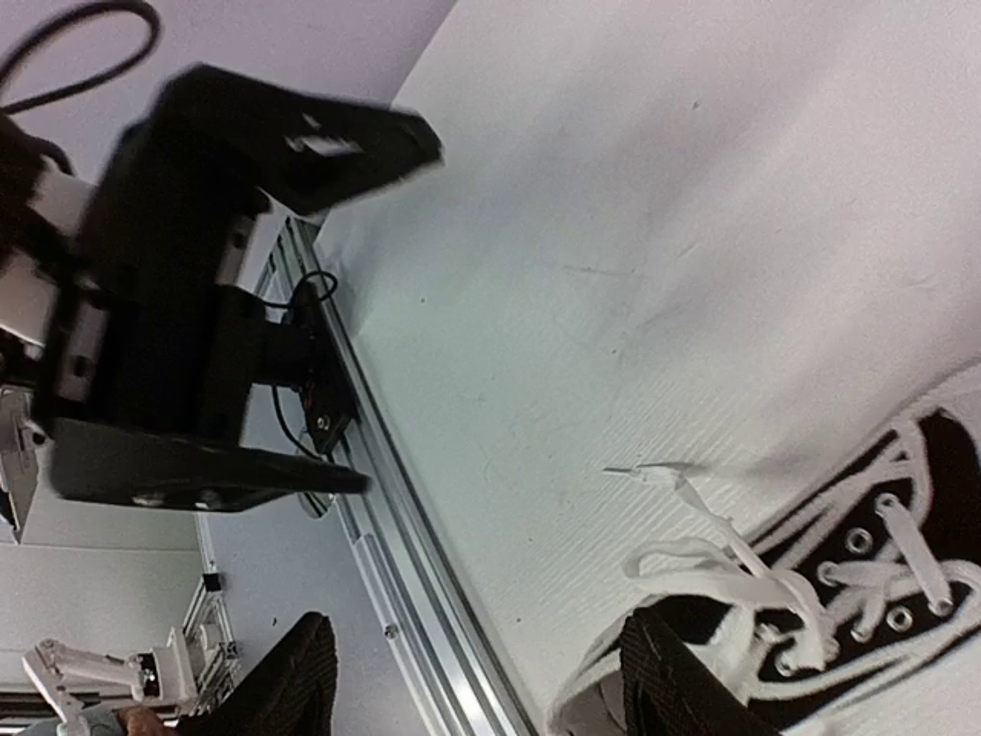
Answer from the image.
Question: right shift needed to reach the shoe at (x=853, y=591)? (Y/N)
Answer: Y

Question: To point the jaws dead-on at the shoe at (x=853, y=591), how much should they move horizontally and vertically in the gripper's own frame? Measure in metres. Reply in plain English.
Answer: The alignment correction needed for the shoe at (x=853, y=591) in the tool frame is 0.120 metres right and 0.036 metres down.

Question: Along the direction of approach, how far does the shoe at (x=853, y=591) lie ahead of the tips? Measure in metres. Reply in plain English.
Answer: The forward distance from the fingertips along the tool axis to the shoe at (x=853, y=591) is 0.025 metres.

